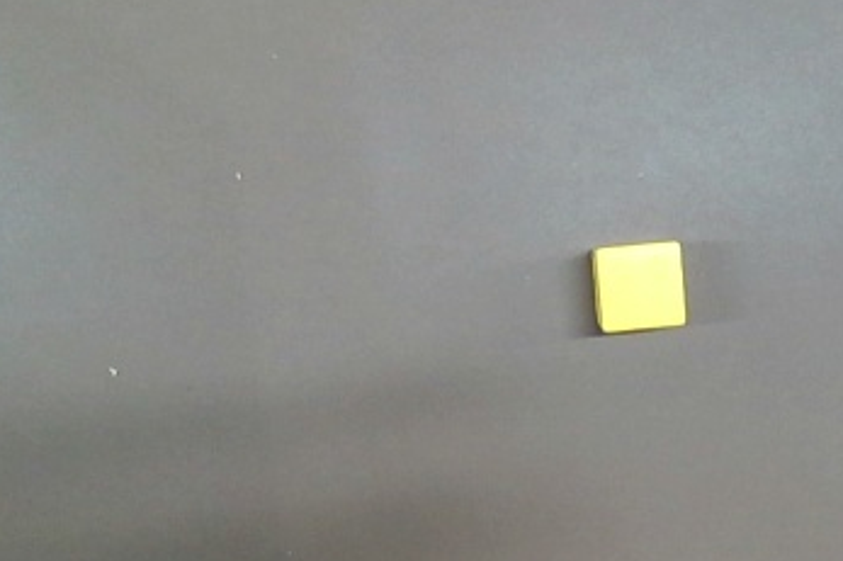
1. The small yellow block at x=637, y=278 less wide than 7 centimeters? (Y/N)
Y
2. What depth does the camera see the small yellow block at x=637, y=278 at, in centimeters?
58.9 centimeters
